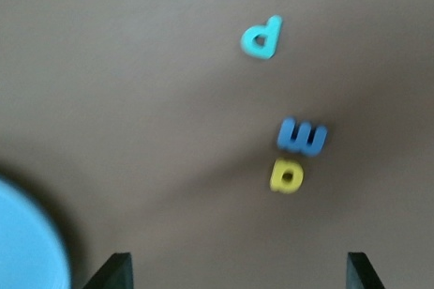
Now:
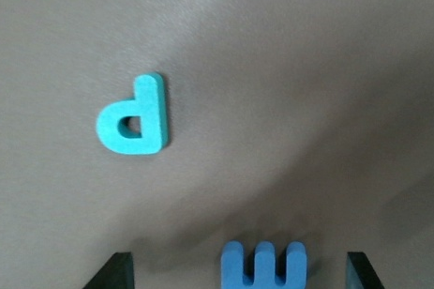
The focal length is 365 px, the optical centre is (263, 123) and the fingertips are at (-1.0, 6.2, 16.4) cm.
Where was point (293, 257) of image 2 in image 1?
[320, 132]
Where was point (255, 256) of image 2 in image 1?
[300, 127]
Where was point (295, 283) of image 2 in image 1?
[316, 148]
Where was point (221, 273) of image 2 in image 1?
[279, 133]
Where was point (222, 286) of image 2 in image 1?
[278, 140]
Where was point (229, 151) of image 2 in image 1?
[303, 68]
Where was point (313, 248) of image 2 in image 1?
[330, 132]
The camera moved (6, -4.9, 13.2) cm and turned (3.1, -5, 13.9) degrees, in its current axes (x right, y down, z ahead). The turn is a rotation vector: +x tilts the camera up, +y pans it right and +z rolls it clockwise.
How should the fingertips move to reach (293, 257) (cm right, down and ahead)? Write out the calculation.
Same point in image 1: (320, 132)
Lens distortion: small
With the camera's turn undone = (320, 132) rotated by (-3.1, 5, -13.9) degrees = (356, 134)
Parallax in y = 134 - 257 = -123 px
Pixels from centre = 134 - 123 = 11 px
Depth = (focal length × move down - pixels from centre × move ahead) / parallax = (365 × (-4.9) - 11 × 13.2) / (-123) = (-1788.5 - 145.2) / (-123) = -1933.7 / (-123) = 15.7 cm
Right of the camera = (x - centre x) × depth / focal length = (293 - 263) × 15.7 / 365 = 1.3 cm
Down from the camera = (y - centre y) × depth / focal length = (257 - 123) × 15.7 / 365 = 5.8 cm
Offset = (right, down, depth) - fingertips = (1.3, 5.8, 15.7) - (-1.0, 6.2, 16.4) = (2.3, -0.4, -0.7) cm
If I closed now, would that point be between the fingertips? maybe
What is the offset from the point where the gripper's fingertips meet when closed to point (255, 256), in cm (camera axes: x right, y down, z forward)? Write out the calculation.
Same point in image 1: (300, 127)
Lens distortion: small
With the camera's turn undone = (300, 127) rotated by (-3.1, 5, -13.9) degrees = (335, 134)
Parallax in y = 134 - 256 = -122 px
Pixels from centre = 134 - 123 = 11 px
Depth = (focal length × move down - pixels from centre × move ahead) / parallax = (365 × (-4.9) - 11 × 13.2) / (-122) = (-1788.5 - 145.2) / (-122) = -1933.7 / (-122) = 15.8 cm
Right of the camera = (x - centre x) × depth / focal length = (255 - 263) × 15.8 / 365 = -0.3 cm
Down from the camera = (y - centre y) × depth / focal length = (256 - 123) × 15.8 / 365 = 5.8 cm
Offset = (right, down, depth) - fingertips = (-0.3, 5.8, 15.8) - (-1.0, 6.2, 16.4) = (0.7, -0.4, -0.6) cm
If I closed now, would that point be between the fingertips? yes
